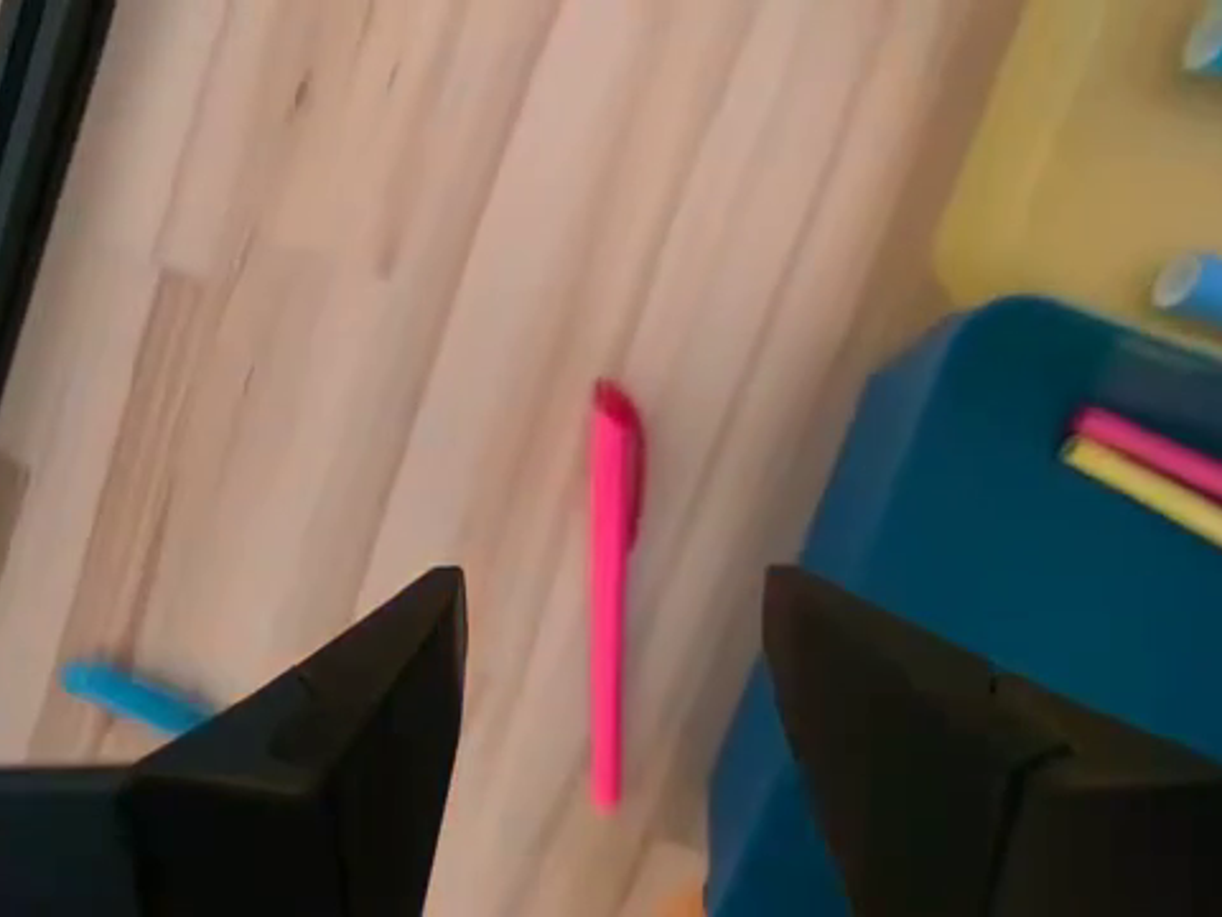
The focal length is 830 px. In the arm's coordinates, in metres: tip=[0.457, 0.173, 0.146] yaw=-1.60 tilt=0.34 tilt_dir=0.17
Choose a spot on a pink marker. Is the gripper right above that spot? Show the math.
Pink marker: at (609, 587)
Where the gripper would land: (615, 520)
Error right in the picture: about -0.001 m
Error up in the picture: about -0.021 m
Picture right, in the arm's axes = (cos(yaw), sin(yaw)) = (cos(-1.60), sin(-1.60)) = (-0.029, -1.000)
Picture up, in the arm's axes = (-sin(yaw), cos(yaw)) = (1.000, -0.029)
Move = error right * picture right + error up * picture up = -0.001 * (-0.029, -1.000) + (-0.021) * (1.000, -0.029) = (-0.021, 0.002) m
Goal = tip + move = (0.457, 0.173) + (-0.021, 0.002) = (0.436, 0.175) m
Length of the move = sqrt((-0.021)^2 + 0.002^2) = 0.021 m
Lined up (within 0.02 m)? 0.021 >= 0.02, so no
